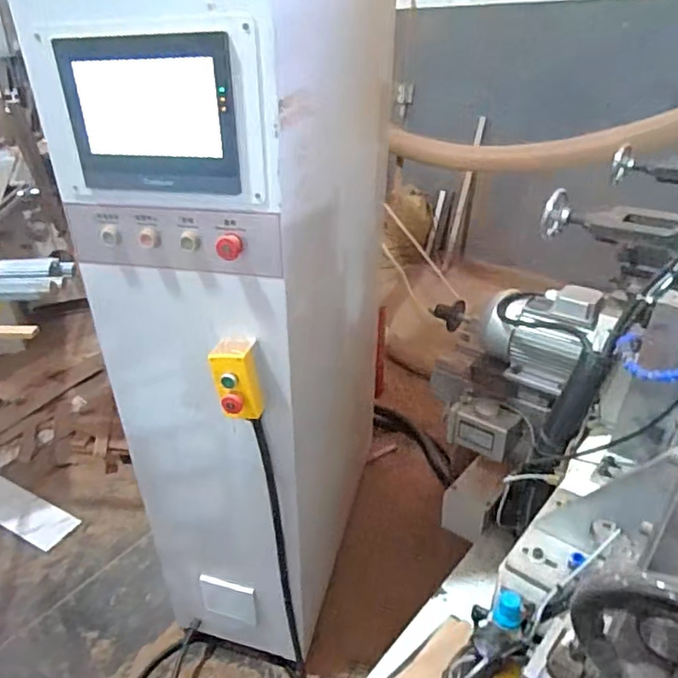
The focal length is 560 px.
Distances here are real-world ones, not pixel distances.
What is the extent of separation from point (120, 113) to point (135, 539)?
1518 mm

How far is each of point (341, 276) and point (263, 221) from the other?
502 mm

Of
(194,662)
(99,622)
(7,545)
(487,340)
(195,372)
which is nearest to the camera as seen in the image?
(195,372)

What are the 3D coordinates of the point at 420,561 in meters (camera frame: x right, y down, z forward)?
(0.244, 0.675, 1.691)

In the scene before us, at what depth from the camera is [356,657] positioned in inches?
59.74

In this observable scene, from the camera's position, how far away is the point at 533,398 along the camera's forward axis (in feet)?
4.061

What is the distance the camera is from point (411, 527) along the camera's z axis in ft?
5.930

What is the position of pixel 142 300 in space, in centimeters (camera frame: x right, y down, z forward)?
(-36.1, -7.0, 100.9)

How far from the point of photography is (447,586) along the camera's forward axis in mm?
1366

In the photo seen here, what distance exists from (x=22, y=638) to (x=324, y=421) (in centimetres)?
117.9

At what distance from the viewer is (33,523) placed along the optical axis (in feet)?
6.154

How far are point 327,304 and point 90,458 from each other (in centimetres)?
142.4

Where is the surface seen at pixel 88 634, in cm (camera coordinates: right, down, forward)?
(-71.5, 84.6, 148.6)

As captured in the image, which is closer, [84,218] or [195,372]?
[84,218]

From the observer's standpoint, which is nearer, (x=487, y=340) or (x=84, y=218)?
(x=84, y=218)

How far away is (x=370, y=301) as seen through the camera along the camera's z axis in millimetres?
1749

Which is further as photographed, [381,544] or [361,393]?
[361,393]

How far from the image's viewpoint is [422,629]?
1.269 meters

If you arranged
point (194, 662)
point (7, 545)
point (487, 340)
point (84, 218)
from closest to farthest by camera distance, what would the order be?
point (84, 218) → point (487, 340) → point (194, 662) → point (7, 545)

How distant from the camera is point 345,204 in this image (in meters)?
1.261

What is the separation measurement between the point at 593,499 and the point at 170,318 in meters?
0.747

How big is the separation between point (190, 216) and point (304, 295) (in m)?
0.256

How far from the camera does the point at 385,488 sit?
6.486ft
